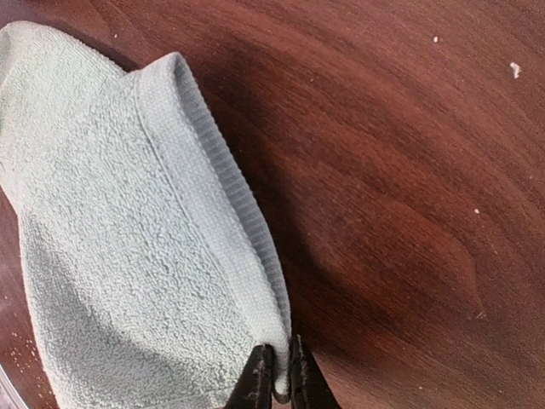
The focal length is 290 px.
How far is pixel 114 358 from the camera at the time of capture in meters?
0.099

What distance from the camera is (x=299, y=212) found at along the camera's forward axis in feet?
0.321

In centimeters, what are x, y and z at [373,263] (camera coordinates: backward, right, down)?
(-9.2, 3.2, 2.0)

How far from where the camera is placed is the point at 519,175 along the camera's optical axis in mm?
75

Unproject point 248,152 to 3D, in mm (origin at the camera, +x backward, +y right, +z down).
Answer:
(-102, -10, -18)

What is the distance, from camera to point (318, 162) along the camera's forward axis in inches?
3.74

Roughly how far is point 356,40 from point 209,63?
0.057m

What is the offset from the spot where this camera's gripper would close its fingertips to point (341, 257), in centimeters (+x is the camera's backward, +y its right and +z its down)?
(-0.2, 2.0, -3.6)

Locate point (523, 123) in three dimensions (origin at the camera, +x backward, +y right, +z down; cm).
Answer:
(-7.2, 8.6, -2.8)

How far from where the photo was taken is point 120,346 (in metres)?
0.101

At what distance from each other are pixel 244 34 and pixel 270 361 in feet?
0.387

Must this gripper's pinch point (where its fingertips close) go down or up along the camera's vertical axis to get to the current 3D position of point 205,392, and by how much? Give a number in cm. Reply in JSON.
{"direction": "down", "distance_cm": 1.8}

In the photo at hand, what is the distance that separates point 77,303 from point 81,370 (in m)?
0.031

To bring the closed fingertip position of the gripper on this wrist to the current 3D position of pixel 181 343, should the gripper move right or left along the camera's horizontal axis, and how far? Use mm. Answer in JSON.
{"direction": "left", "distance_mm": 37}

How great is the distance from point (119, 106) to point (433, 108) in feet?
0.361

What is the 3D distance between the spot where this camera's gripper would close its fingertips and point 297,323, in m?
0.014

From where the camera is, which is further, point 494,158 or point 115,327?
point 115,327

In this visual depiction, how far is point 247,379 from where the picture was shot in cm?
6.8

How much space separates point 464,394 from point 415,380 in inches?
1.00

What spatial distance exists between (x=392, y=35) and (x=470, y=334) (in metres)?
0.111

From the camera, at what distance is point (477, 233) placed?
8.1 cm

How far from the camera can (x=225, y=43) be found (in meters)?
0.102

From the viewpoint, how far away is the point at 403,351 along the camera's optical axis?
0.294 feet
